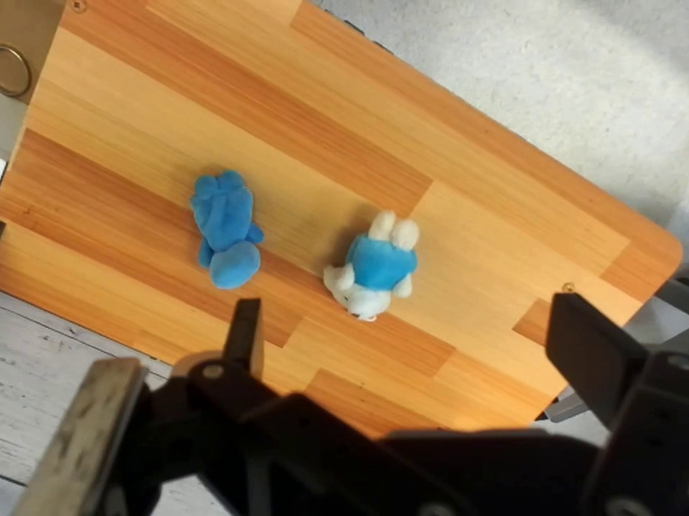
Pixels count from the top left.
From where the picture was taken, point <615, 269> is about 14.7 in away.
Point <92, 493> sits 2.9 in from the camera.
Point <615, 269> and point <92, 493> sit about 14.7 in from each other.
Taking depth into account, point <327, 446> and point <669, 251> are 14.3 in apart.
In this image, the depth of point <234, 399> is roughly 3.9 in.
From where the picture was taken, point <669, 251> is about 14.5 in away.
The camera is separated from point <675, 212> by 41.4 in.
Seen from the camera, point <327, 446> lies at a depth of 3.2 in.
